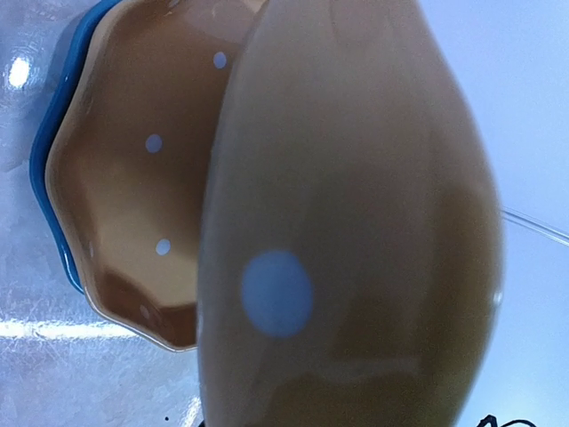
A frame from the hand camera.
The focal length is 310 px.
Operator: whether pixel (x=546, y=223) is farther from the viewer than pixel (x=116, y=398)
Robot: Yes
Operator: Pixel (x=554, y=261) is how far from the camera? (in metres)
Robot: 0.693 metres
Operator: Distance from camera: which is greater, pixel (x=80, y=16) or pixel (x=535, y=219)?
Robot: Pixel (x=535, y=219)
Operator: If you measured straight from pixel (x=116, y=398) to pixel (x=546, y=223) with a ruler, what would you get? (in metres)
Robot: 1.024 metres
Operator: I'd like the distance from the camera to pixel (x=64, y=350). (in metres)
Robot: 0.126 metres
